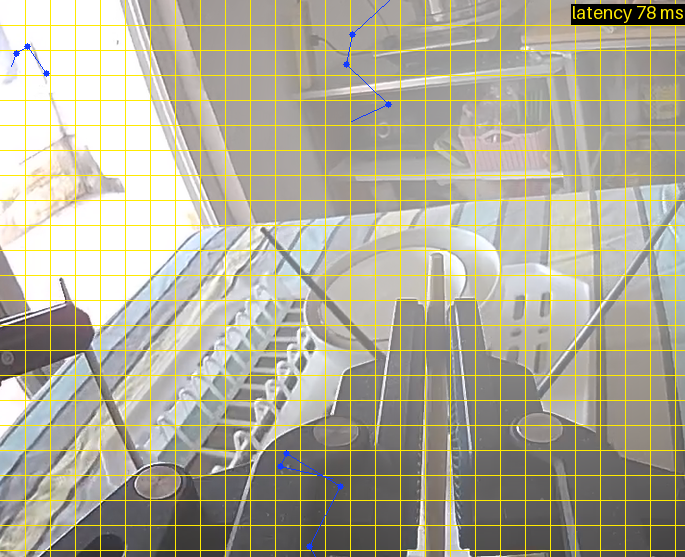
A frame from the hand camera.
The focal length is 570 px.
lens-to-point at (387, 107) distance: 153 centimeters
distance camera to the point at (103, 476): 45 centimeters
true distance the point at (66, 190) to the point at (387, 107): 298 centimeters
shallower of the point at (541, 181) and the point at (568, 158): The point at (568, 158)
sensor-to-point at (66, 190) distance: 366 centimeters
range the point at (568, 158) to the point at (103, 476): 115 centimeters
